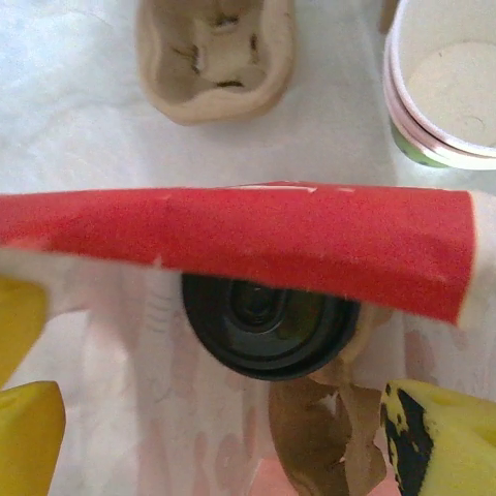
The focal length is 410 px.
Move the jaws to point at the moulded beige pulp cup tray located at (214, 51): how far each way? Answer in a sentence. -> Jog 0.003 m to the left and 0.072 m up.
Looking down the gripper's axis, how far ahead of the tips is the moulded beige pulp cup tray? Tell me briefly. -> 0.272 m or so.
